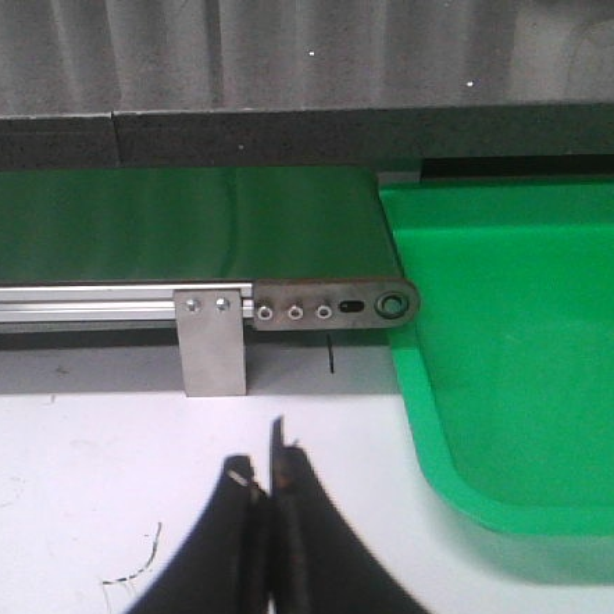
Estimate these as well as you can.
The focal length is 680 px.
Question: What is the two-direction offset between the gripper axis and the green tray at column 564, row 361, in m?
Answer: right by 0.169 m, down by 0.087 m

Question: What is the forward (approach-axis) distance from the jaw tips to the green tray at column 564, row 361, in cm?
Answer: 25.5 cm

